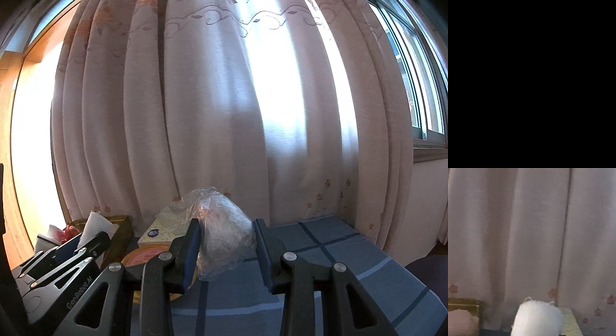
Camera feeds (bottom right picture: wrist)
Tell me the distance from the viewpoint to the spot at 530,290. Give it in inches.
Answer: 13.2 inches.
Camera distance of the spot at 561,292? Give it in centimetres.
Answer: 34.4 centimetres.
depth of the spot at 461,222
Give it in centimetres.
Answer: 29.5 centimetres.
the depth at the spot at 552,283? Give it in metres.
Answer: 0.338 metres.
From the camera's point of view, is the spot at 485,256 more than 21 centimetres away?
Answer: Yes.
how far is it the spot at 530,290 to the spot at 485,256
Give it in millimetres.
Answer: 104 millimetres.
